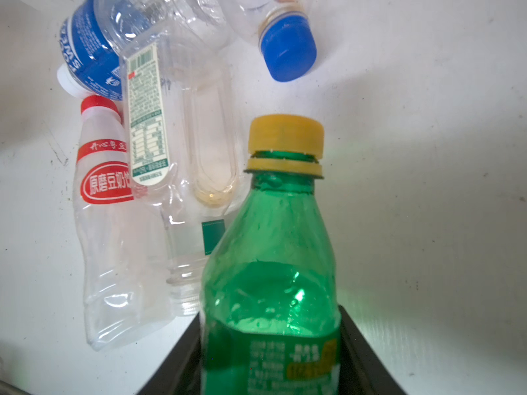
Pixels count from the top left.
If the blue cap at pixel (288, 44) were nudged slightly to the right from the camera's view, would the blue cap at pixel (288, 44) and the green-and-white label at pixel (149, 146) end up further apart or closer together?

further apart

If a lamp at the camera lit two equally pale objects, which would get more light, the white cap at pixel (78, 91) or the green-and-white label at pixel (149, 146)?

the green-and-white label

Does the blue cap at pixel (288, 44) sit sideways between the green-and-white label at pixel (149, 146) and the image's left edge?

no

Stretching a string straight from the camera to each, which of the green-and-white label at pixel (149, 146) or the white cap at pixel (78, 91) needs less string?

the green-and-white label

Once the photo is flipped left to right, which side of the frame holds the blue label at pixel (92, 59), left or right?

right

Assuming grippers parked at each side edge of the image and the closer one picks things up, will the right gripper pick up the blue label at pixel (92, 59)?

no

